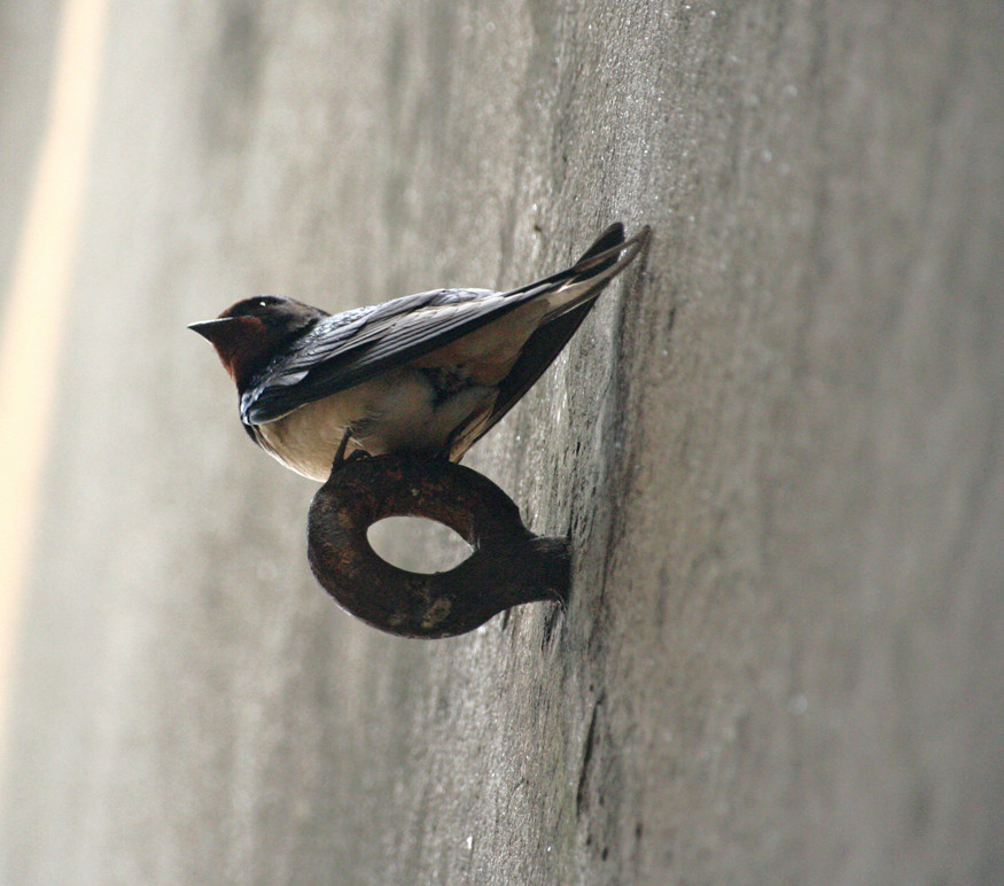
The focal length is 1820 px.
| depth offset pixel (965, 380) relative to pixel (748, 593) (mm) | -63 |
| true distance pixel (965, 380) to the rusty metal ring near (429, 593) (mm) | 226 |
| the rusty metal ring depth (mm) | 557 |
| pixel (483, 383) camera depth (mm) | 599 |
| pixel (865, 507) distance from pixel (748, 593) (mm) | 50 |
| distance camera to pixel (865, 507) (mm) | 396 |
